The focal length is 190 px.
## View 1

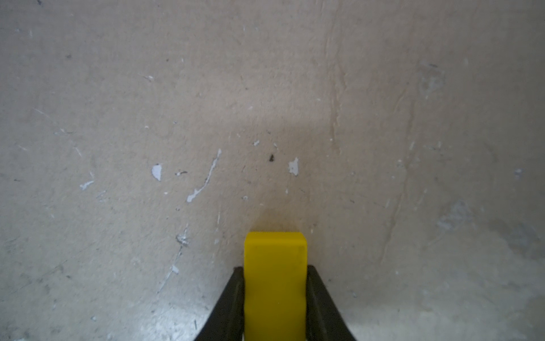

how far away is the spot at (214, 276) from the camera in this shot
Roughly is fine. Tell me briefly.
Its depth is about 0.10 metres.
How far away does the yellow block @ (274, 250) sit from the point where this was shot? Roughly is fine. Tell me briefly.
I'd say 0.08 metres.
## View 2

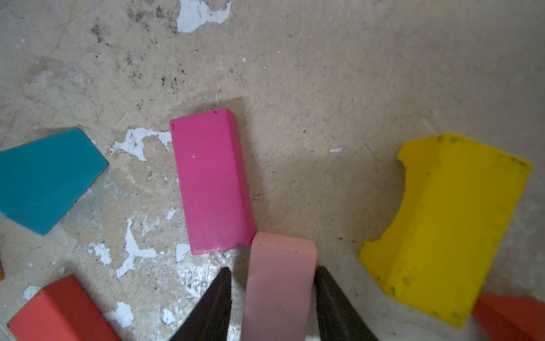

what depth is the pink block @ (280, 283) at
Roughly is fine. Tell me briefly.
0.08 metres, roughly.
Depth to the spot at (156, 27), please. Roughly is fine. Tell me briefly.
The depth is 0.11 metres.
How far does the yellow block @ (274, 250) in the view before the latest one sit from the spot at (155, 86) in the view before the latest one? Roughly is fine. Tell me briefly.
Estimated: 0.10 metres.
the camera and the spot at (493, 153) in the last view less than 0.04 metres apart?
nope
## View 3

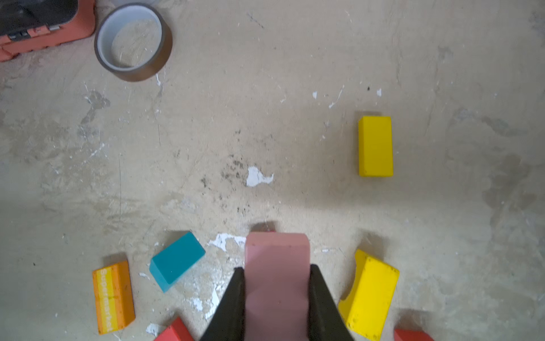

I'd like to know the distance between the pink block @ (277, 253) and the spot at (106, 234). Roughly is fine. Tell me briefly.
Around 0.23 metres.
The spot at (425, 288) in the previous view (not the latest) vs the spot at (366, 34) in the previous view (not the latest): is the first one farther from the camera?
nope
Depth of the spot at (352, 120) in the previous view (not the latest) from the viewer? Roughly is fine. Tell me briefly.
That's 0.10 metres.
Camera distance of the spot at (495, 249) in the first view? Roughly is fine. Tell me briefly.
Estimated at 0.10 metres.
